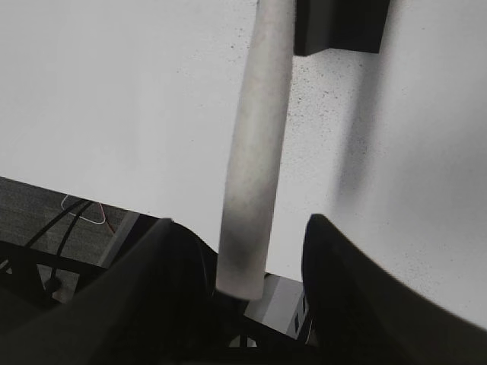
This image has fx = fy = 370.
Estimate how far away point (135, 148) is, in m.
0.32
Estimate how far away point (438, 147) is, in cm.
24.5
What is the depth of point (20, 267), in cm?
50.8
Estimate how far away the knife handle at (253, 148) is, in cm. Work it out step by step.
Real span ≈ 1.8 cm
Edges: (231, 145), (281, 152)
Span in the image = √((281 − 231)² + (152 − 145)²) = 50 px
Distance from the camera = focal length × real span / span in the image = 370 × 1.8 / 50 = 13.3 cm
